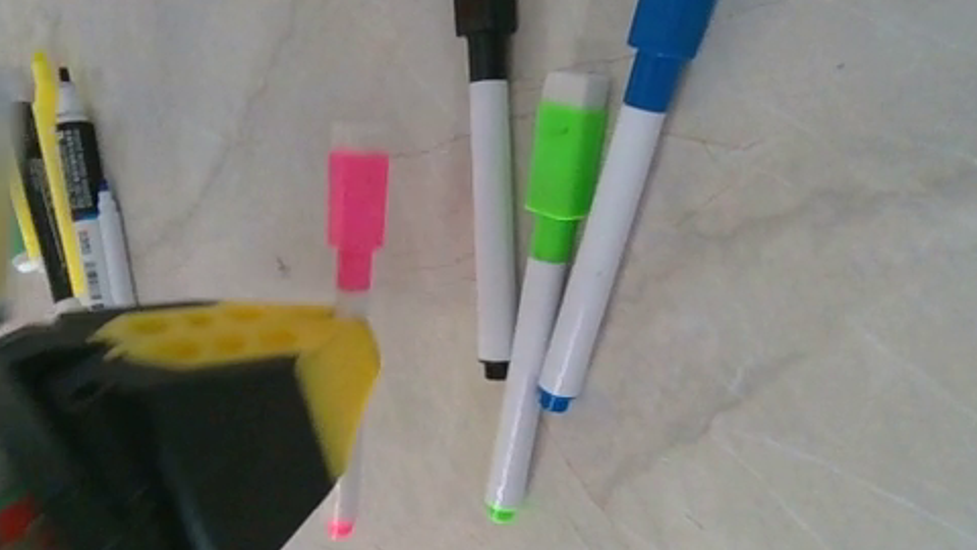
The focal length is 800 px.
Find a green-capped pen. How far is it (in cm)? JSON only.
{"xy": [568, 125], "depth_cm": 17.0}
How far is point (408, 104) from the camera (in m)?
0.22
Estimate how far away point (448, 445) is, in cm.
23.2
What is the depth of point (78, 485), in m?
0.13
